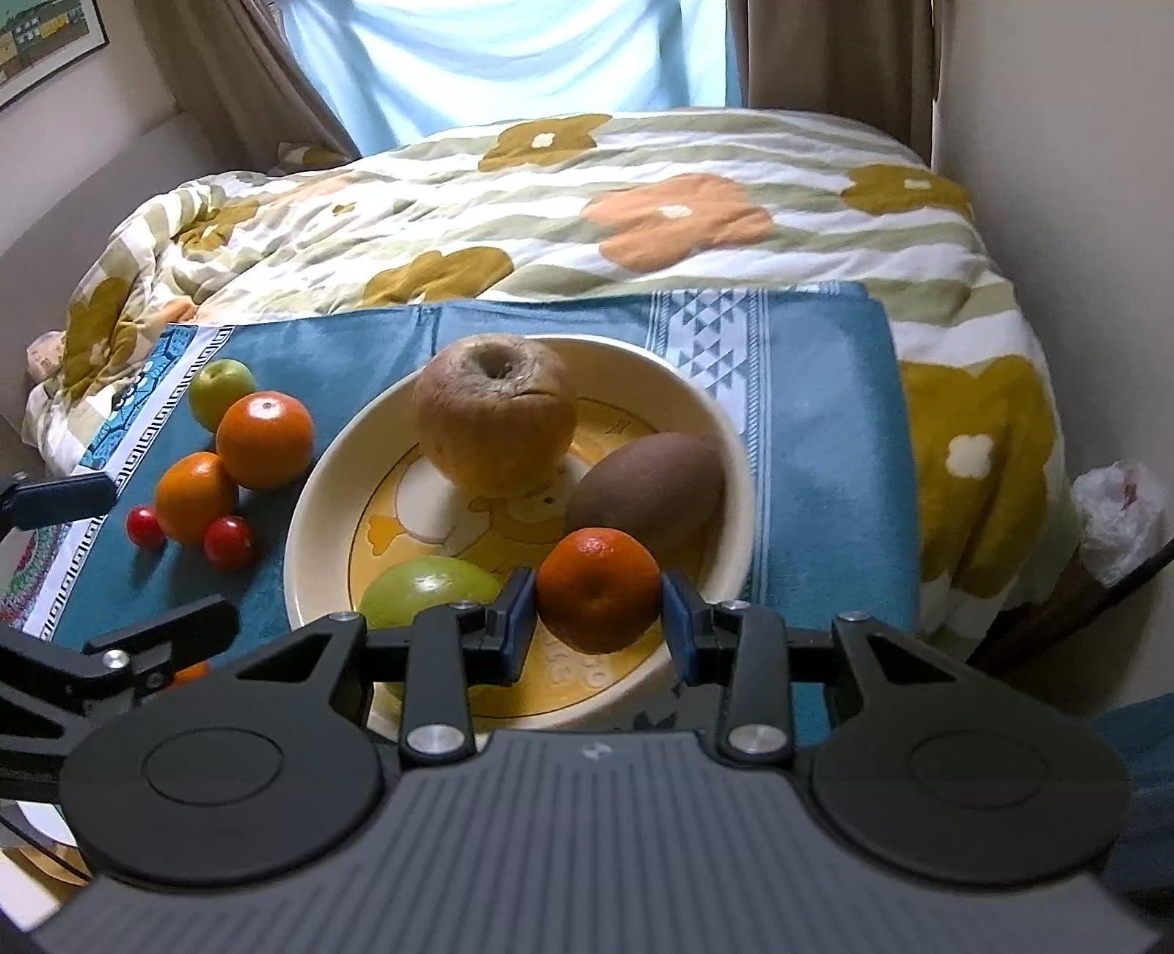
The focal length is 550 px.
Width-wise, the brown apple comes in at 6 centimetres.
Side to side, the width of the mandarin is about 3 centimetres.
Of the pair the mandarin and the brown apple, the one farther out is the brown apple.
